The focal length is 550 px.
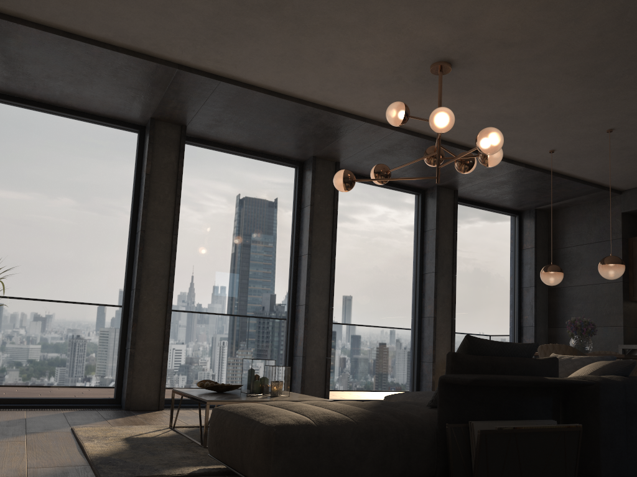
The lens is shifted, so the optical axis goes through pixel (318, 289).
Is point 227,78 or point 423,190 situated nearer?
point 227,78

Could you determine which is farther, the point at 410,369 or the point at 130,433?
the point at 410,369

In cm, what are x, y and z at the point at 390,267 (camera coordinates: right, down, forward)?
(98, -29, 739)

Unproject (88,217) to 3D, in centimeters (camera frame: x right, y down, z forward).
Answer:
(-236, -74, 564)

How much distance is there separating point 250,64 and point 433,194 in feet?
12.0

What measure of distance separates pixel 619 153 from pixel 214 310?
4.91 meters

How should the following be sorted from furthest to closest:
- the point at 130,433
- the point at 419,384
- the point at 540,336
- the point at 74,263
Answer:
the point at 540,336
the point at 419,384
the point at 74,263
the point at 130,433

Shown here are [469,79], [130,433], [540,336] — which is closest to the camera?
[130,433]

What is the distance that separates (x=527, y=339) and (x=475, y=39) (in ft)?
17.3

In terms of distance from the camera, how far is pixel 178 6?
12.8 feet

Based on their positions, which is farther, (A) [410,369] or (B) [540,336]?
(B) [540,336]

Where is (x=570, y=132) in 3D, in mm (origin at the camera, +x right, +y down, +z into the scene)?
(2616, -1626, 5710)

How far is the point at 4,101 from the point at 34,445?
3.67 m

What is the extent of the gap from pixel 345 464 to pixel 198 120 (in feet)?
14.5

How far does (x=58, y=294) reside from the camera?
545cm

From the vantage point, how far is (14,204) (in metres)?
5.34

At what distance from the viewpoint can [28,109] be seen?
5463mm

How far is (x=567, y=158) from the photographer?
21.1ft

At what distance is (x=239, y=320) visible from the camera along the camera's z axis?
6323mm

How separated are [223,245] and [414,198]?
2903 millimetres

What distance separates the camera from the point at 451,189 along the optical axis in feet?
25.1

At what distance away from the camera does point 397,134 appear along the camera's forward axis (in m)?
5.86

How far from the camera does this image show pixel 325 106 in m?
5.37
